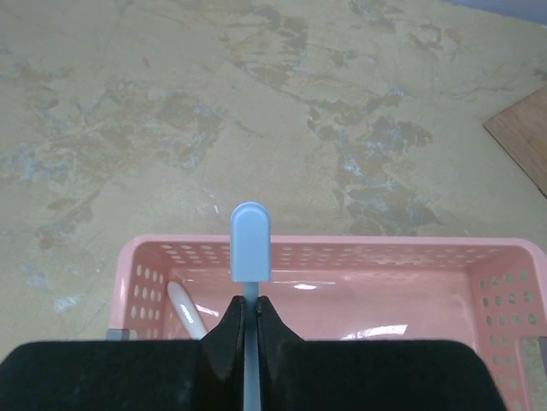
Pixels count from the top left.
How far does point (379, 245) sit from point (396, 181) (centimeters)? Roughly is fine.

Roughly 12 cm in a straight line.

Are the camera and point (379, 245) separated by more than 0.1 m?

Yes

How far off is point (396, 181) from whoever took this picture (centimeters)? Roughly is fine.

Its depth is about 37 cm.

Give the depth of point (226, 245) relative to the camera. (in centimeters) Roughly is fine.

The camera is 27 cm from point (226, 245).

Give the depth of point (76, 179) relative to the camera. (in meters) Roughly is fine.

Depth: 0.36 m.

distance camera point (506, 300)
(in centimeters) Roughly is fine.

Looks like 28 cm.

